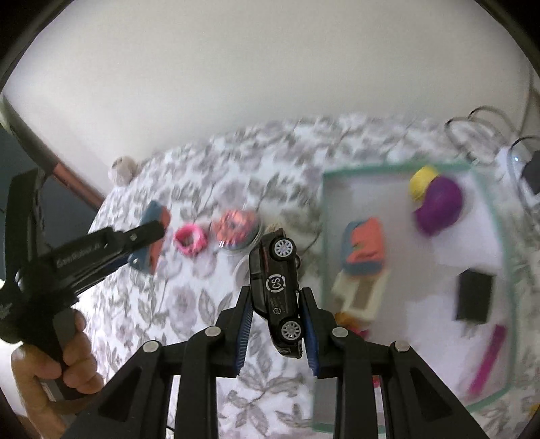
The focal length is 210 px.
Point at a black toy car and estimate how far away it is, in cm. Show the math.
Location: (274, 261)
Opposite edges: (251, 295), (297, 292)
Size in pixels = √((297 − 251)² + (295 − 292)²) = 46 px
Physical size ≈ 2.5 cm
Distance = focal length × physical size ÷ size in pixels = 210 × 2.5 ÷ 46 = 11.4 cm
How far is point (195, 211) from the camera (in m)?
0.352
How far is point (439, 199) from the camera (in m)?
0.158
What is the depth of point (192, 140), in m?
0.520
